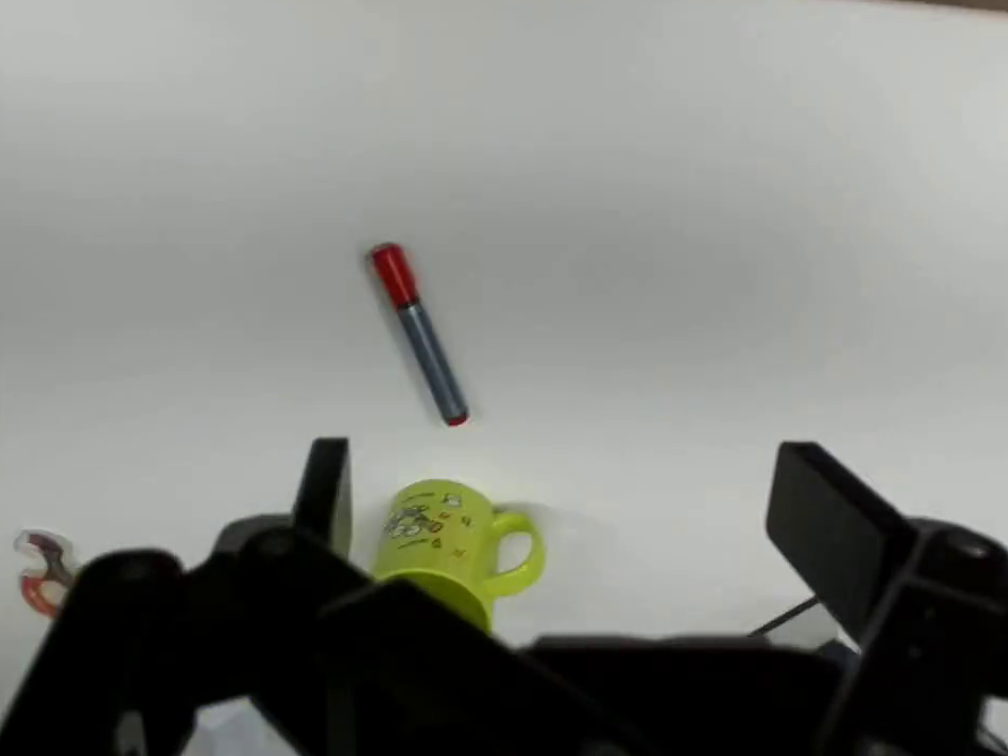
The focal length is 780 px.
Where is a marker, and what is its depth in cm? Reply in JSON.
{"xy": [419, 336], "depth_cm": 49.2}
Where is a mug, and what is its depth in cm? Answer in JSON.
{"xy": [436, 537], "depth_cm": 50.0}
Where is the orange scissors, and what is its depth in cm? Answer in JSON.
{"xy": [46, 571], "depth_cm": 67.6}
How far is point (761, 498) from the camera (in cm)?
53.3
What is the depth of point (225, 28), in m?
0.437
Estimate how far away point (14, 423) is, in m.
0.601
